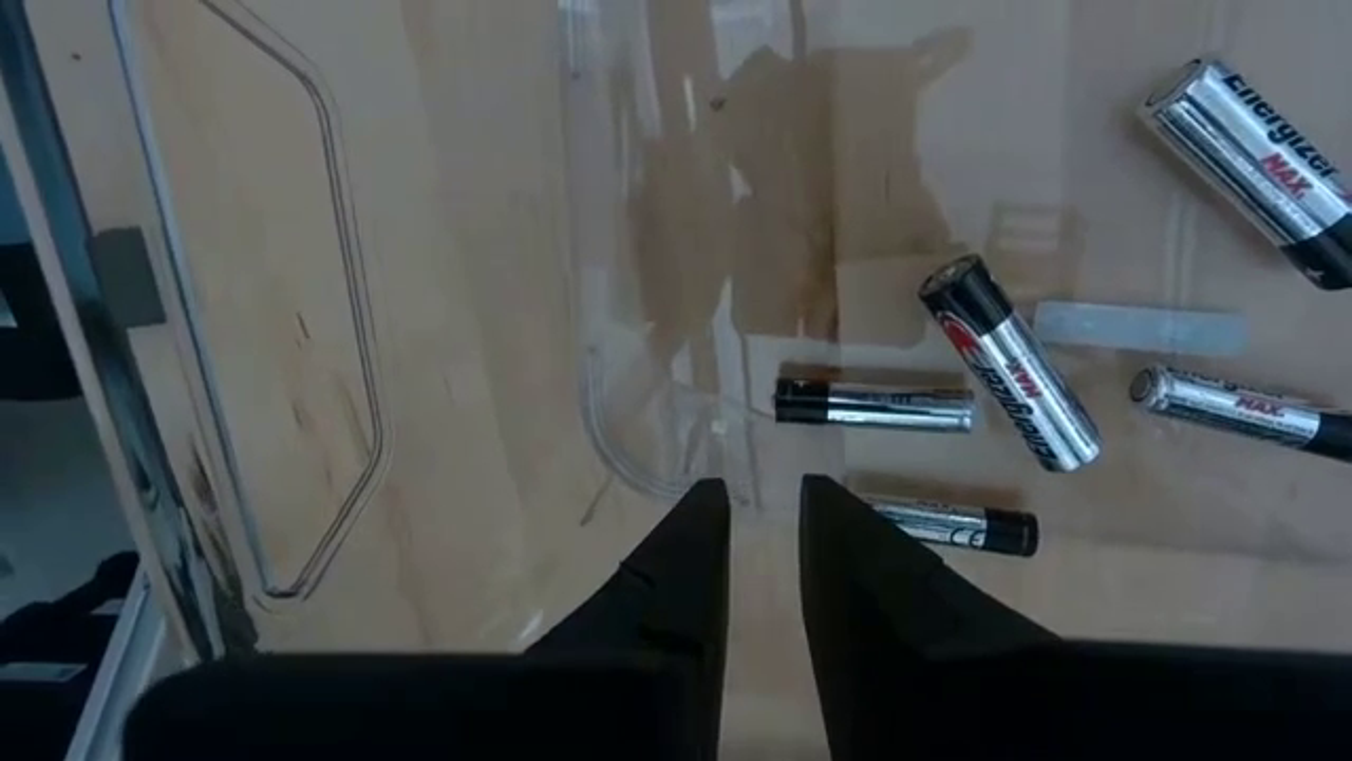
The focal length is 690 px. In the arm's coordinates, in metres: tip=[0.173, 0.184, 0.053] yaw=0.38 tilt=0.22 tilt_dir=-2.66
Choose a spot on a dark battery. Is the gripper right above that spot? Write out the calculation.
Dark battery: at (814, 402)
Spot straight below the gripper: (779, 388)
Offset right in the image: about 0.008 m
Offset up in the image: about -0.002 m
Image right, in the arm's axes = (cos(yaw), sin(yaw)) = (cos(0.38), sin(0.38)) = (0.929, 0.371)
Image up, in the arm's axes = (-sin(yaw), cos(yaw)) = (-0.371, 0.929)
Move = offset right * image right + offset up * image up = 0.008 * (0.929, 0.371) + (-0.002) * (-0.371, 0.929) = (0.008, 0.001) m
New position = tip + move = (0.173, 0.184) + (0.008, 0.001) = (0.181, 0.185) m
Length of the move = sqrt(0.008^2 + 0.001^2) = 0.008 m
Lined up (within 0.02 m)? 0.008 < 0.02, so yes
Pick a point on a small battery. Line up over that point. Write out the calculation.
Small battery: at (1209, 115)
Spot straight below the gripper: (779, 388)
Offset right in the image: about 0.070 m
Offset up in the image: about 0.057 m
Image right, in the arm's axes = (cos(yaw), sin(yaw)) = (cos(0.38), sin(0.38)) = (0.929, 0.371)
Image up, in the arm's axes = (-sin(yaw), cos(yaw)) = (-0.371, 0.929)
Move = offset right * image right + offset up * image up = 0.070 * (0.929, 0.371) + 0.057 * (-0.371, 0.929) = (0.044, 0.079) m
New position = tip + move = (0.173, 0.184) + (0.044, 0.079) = (0.217, 0.263) m
Length of the move = sqrt(0.044^2 + 0.079^2) = 0.090 m
Lined up already (within 0.02 m)? 0.090 >= 0.02, so no
